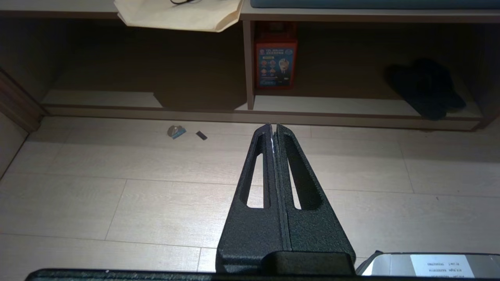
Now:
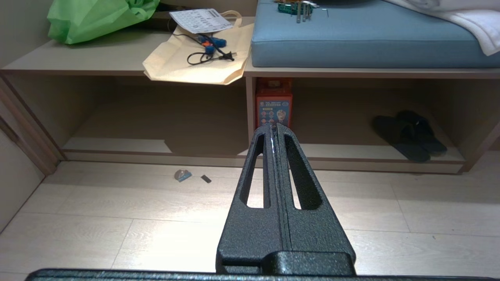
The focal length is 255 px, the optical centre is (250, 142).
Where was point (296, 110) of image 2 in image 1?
[300, 56]
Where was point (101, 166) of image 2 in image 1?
[87, 122]
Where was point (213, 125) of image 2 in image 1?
[207, 74]
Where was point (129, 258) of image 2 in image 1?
[126, 220]
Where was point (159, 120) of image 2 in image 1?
[147, 69]
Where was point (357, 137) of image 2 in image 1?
[367, 89]
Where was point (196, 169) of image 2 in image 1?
[190, 125]
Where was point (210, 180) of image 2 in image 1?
[206, 137]
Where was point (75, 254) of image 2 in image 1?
[70, 216]
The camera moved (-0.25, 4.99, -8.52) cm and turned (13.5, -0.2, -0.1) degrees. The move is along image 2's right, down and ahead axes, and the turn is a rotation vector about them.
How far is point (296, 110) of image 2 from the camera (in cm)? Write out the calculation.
Same point in image 1: (300, 56)
Lens distortion: small
Corrected for the turn = (300, 56) rotated by (-13.5, 0.2, 0.1) degrees = (299, 119)
Disparity in y = 119 - 110 = 9 px, too small to triangulate
Depth by eye: about 117.5 cm
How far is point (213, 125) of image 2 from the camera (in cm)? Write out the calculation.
Same point in image 1: (207, 74)
Lens distortion: small
Corrected for the turn = (207, 74) rotated by (-13.5, 0.2, 0.1) degrees = (209, 136)
Disparity in y = 136 - 125 = 11 px
Pixels from centre = 136 - 142 = -6 px
Depth = (focal length * move down - pixels from centre * move ahead) / disparity = (255 * 4.99 - (-6) * (-8.52)) / 11 = (1272.45 - 51.12) / 11 = 1221.33 / 11 = 111.0 cm
